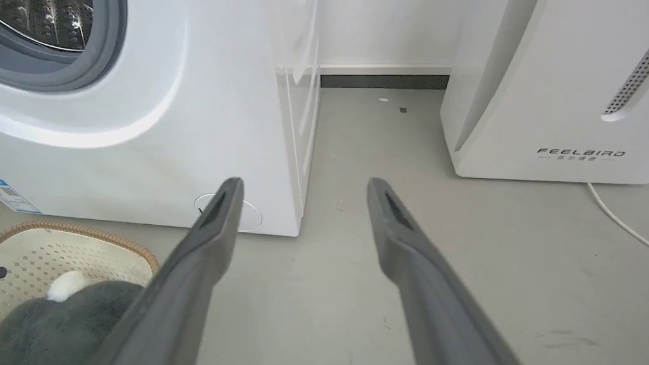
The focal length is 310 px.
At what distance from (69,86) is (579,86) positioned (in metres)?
0.70

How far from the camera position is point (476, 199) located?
0.64 m

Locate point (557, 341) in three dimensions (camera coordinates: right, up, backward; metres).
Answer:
(0.336, -0.229, -0.470)

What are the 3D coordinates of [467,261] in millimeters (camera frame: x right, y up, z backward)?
(244, -135, -555)

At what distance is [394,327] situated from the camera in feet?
1.59

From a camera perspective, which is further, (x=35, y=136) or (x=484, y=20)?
(x=484, y=20)

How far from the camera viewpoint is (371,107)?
2.802ft

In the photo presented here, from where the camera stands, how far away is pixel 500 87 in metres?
0.50

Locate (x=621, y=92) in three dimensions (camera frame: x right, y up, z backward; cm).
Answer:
(44.5, 13.5, -47.6)

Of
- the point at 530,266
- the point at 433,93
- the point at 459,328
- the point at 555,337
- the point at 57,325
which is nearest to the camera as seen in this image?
the point at 459,328

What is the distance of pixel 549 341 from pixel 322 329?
328mm

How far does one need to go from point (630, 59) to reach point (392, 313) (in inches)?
19.08

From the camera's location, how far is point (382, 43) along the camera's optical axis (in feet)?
2.63

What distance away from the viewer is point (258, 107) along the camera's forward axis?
33.7cm

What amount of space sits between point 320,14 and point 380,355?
2.410ft

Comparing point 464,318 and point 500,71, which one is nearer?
point 464,318

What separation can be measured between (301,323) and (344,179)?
1.013 feet

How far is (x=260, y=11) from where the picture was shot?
258 millimetres

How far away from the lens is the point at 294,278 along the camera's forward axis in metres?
0.53

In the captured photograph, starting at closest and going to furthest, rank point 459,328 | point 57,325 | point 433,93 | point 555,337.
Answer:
point 459,328 → point 57,325 → point 555,337 → point 433,93

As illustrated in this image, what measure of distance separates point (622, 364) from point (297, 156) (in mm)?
542

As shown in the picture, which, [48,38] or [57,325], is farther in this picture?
[48,38]

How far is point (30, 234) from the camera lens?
1.403 ft
